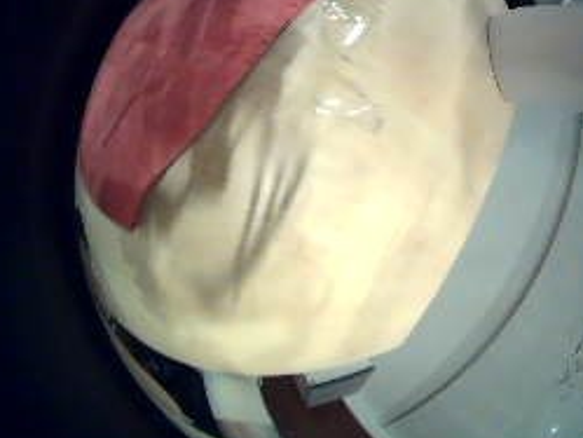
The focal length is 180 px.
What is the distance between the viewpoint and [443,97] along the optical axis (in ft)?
0.320

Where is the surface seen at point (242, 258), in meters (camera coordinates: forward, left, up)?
(0.148, 0.039, -0.030)

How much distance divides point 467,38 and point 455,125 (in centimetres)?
11.9

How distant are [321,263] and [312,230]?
35 mm

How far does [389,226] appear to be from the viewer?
15.5 centimetres

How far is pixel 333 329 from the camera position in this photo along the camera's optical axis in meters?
0.210

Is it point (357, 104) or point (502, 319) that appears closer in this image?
point (357, 104)

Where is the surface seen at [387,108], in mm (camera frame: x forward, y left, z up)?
(105, -66, 86)

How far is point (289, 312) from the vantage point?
0.182m

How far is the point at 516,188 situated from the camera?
0.255 meters

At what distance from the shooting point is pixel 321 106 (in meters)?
0.105

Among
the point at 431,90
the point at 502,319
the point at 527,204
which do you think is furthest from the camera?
the point at 502,319

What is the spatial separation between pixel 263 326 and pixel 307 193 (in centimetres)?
14.9

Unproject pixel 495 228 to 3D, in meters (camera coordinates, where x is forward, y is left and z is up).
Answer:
(0.343, -0.705, -0.076)

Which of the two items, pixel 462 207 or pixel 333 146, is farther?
pixel 462 207

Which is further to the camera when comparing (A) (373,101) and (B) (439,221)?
(B) (439,221)

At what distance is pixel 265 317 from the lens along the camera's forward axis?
0.180 m

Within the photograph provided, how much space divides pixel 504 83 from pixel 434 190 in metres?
0.209

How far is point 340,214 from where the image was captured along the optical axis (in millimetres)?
142

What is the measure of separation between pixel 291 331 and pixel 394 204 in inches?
7.07

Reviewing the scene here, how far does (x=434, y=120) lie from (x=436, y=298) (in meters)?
0.815

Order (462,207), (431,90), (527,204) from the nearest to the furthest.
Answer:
(431,90), (462,207), (527,204)

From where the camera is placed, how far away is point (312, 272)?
163mm
